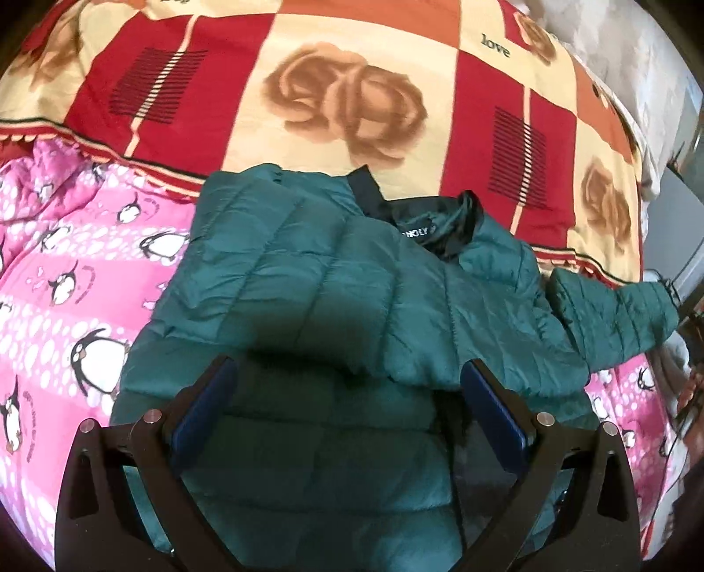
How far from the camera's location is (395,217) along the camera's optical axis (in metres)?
0.302

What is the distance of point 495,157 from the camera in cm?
30.9

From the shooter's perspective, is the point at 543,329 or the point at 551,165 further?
the point at 551,165

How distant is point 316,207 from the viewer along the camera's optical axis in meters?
0.239

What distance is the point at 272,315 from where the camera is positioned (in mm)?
156

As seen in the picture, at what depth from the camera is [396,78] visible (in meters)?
0.267

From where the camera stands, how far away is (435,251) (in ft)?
0.988

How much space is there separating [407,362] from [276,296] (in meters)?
0.090

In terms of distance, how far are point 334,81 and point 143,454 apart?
1.224 feet

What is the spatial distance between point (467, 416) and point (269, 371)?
0.130 metres

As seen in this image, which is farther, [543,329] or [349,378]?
[543,329]

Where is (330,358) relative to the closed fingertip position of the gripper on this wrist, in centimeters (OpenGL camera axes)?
(-1.0, -0.5, -1.9)

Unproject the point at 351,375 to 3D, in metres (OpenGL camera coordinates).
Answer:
(0.002, -0.050, -0.153)

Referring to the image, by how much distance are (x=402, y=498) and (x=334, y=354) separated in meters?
0.091

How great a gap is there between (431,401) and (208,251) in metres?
0.181

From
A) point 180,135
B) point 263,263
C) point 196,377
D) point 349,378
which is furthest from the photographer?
point 180,135

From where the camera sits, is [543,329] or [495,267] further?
[495,267]

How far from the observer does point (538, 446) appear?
5.4cm

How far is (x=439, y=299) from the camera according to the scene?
0.659ft

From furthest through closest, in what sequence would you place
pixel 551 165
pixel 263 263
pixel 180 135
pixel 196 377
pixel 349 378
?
1. pixel 551 165
2. pixel 180 135
3. pixel 263 263
4. pixel 349 378
5. pixel 196 377

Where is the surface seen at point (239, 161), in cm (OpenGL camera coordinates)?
(-13.1, 15.2, -28.2)

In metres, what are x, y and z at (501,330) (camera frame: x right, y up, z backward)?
(0.132, -0.036, -0.206)

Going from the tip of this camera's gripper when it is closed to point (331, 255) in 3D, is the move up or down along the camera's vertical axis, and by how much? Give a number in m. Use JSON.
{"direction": "up", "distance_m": 0.059}

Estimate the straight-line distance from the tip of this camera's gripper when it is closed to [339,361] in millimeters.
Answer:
22

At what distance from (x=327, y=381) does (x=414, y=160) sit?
10.89 inches

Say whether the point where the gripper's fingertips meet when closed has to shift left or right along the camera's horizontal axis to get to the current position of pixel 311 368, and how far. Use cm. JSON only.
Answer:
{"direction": "left", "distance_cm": 2.1}

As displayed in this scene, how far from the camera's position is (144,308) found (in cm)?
16.8
